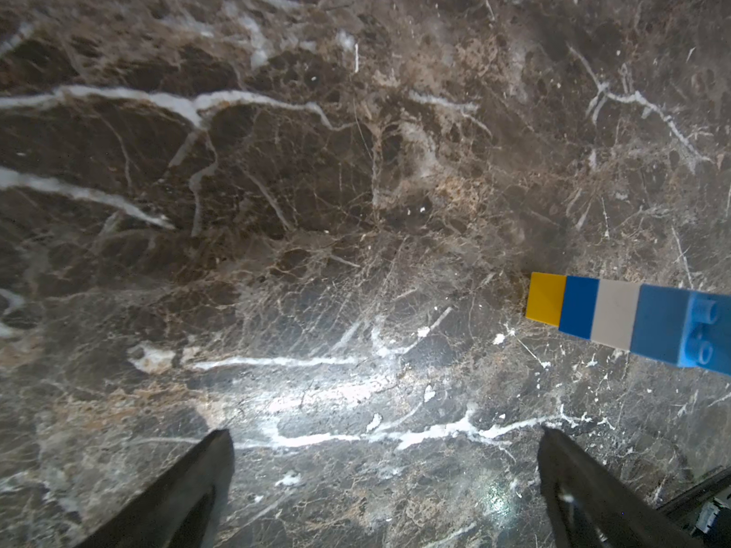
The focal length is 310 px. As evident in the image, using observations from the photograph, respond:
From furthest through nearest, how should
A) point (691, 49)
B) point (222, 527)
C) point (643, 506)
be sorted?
point (691, 49), point (222, 527), point (643, 506)

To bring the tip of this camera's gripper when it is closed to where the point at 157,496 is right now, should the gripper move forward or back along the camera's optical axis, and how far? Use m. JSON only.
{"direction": "back", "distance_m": 0.025}

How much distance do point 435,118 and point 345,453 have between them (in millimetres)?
190

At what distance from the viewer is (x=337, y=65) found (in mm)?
153

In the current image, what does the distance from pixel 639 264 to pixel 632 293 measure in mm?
166

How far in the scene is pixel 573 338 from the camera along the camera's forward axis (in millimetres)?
240

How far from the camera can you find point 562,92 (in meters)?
0.205

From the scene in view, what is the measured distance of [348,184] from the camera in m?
0.162

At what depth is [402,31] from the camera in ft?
0.531

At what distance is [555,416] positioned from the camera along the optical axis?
24.4 centimetres

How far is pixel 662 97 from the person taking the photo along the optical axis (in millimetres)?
244

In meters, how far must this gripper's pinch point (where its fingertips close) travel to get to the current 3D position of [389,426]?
0.101

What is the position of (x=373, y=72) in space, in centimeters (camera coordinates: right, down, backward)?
(0.4, -9.8, -15.9)

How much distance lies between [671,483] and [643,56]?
429 millimetres

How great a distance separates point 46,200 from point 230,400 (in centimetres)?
10.5

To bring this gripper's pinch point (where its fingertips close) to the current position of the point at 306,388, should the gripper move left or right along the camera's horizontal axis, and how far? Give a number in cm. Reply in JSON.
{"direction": "left", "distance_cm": 3.7}

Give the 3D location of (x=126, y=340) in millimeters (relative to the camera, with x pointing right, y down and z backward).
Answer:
(-101, 27, -137)

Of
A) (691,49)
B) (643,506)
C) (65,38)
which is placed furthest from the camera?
(691,49)

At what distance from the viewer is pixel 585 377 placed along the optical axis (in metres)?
0.251

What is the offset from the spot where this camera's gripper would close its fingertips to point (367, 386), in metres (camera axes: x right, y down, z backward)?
(-0.005, 0.011, -0.085)

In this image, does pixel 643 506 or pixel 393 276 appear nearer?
pixel 643 506

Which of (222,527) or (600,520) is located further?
(222,527)

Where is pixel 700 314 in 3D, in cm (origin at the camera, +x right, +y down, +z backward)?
(14.4, 1.6, -12.2)

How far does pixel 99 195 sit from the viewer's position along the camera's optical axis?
129mm

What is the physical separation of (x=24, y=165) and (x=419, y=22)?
18.4cm

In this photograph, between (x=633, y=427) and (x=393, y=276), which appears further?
(x=633, y=427)
